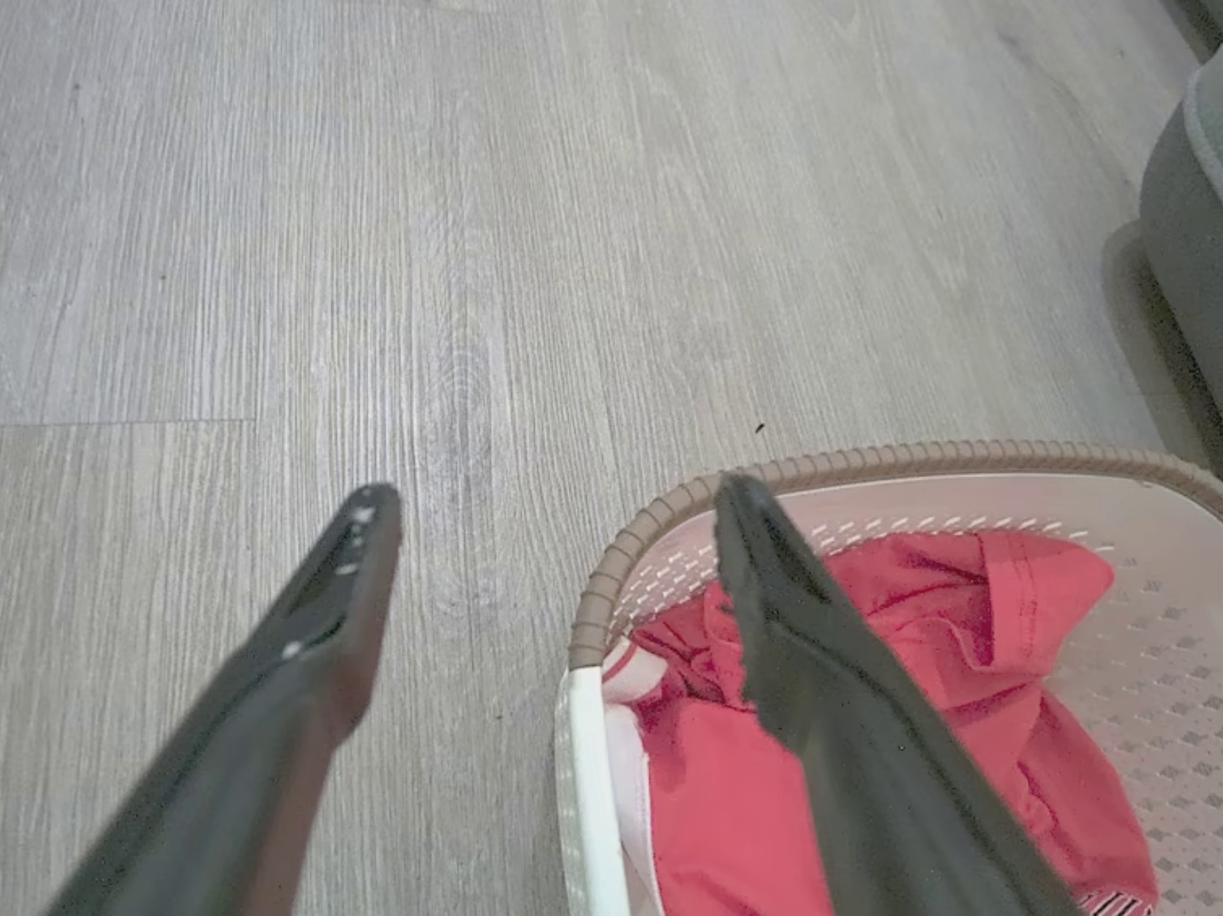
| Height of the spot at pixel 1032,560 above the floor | 11 centimetres |
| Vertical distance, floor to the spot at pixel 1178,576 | 13 centimetres |
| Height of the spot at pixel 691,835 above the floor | 8 centimetres |
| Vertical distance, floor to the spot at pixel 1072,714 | 5 centimetres |
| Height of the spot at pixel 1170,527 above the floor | 14 centimetres |
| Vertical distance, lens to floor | 39 centimetres |
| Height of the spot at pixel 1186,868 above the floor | 8 centimetres |
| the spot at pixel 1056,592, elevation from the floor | 11 centimetres |
